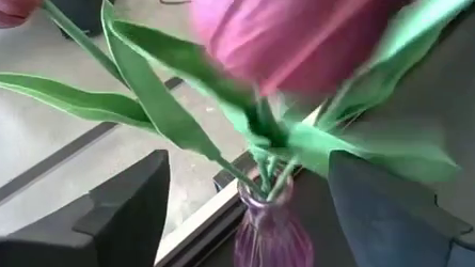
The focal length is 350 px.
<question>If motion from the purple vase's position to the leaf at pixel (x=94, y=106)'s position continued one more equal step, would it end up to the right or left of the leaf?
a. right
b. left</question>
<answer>b</answer>
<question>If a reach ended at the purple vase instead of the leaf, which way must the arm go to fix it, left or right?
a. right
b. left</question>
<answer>b</answer>
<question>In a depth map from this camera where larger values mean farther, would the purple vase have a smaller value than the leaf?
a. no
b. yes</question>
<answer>a</answer>
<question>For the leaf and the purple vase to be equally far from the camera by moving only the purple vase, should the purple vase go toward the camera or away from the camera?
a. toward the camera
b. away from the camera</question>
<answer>a</answer>
